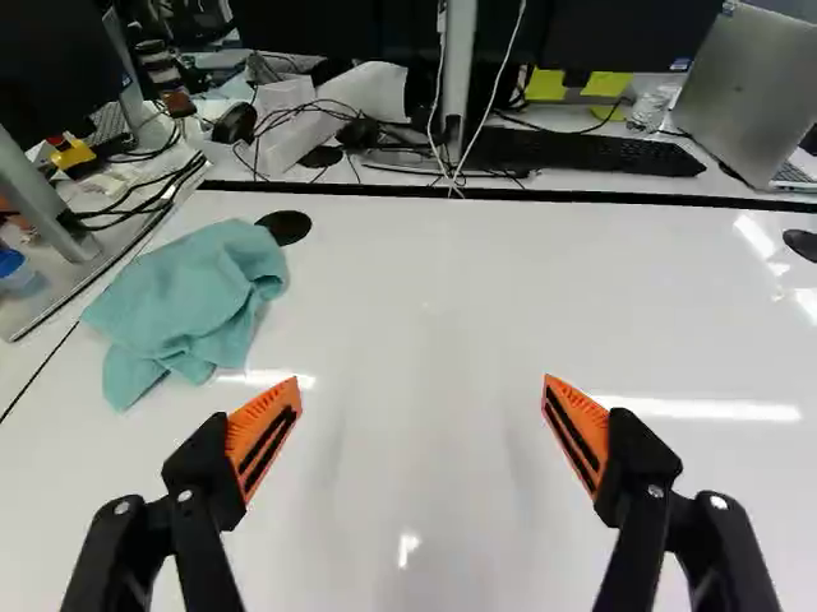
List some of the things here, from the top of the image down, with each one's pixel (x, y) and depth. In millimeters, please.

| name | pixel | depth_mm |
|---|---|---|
| black computer monitor | [395, 31] | 492 |
| black computer monitor | [624, 36] | 468 |
| yellow sticky note | [600, 83] | 563 |
| yellow sticky note | [545, 84] | 563 |
| yellow sticky note | [603, 112] | 715 |
| black computer mouse | [239, 123] | 551 |
| black keyboard | [112, 135] | 687 |
| black keyboard | [495, 148] | 572 |
| black computer mouse | [289, 227] | 467 |
| teal cloth | [188, 307] | 315 |

